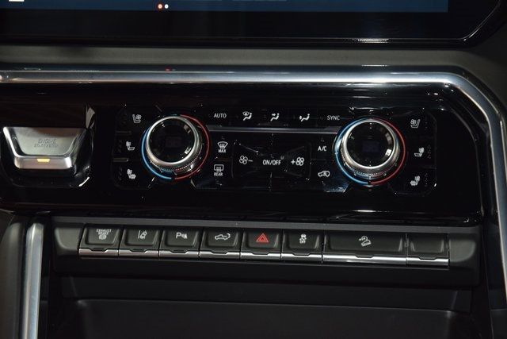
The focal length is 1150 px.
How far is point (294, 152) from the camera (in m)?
0.655
